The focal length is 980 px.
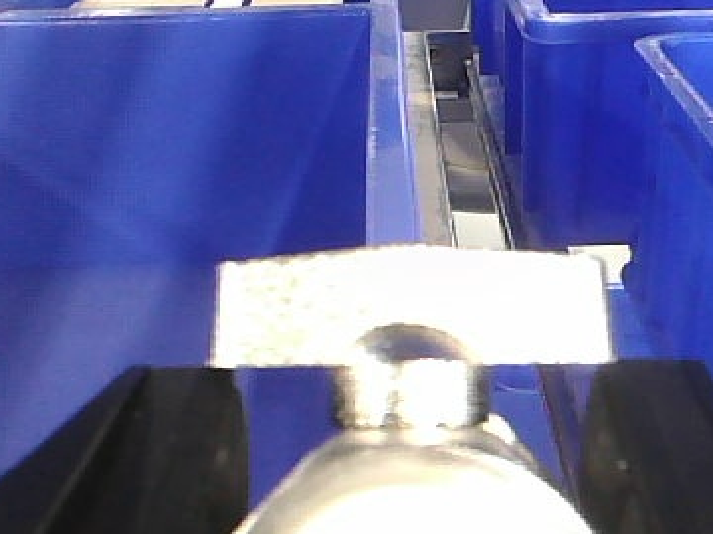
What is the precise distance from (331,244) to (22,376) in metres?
0.197

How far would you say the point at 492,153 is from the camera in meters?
0.795

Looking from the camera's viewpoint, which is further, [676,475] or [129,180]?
[129,180]

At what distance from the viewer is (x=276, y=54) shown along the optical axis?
0.569 meters

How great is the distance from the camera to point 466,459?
105mm

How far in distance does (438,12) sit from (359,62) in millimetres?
503

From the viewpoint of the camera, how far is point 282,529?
0.102m

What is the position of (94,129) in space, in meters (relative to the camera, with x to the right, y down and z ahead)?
(-0.160, -0.084, 0.593)

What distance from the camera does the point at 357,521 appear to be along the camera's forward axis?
0.100 metres

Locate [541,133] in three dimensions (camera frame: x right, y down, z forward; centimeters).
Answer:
(12.0, -8.6, 62.0)

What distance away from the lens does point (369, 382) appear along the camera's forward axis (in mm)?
112

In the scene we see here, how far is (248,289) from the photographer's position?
0.117 metres

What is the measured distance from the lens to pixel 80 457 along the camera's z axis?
9.7cm

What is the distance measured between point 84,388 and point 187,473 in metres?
0.455

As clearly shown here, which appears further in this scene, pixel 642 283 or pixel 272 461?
pixel 642 283

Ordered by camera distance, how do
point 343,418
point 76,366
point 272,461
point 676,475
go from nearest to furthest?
point 676,475 → point 343,418 → point 272,461 → point 76,366

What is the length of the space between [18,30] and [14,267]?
158 mm

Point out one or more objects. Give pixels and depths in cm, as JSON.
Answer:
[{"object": "blue box", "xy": [84, 230], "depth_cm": 62.8}]
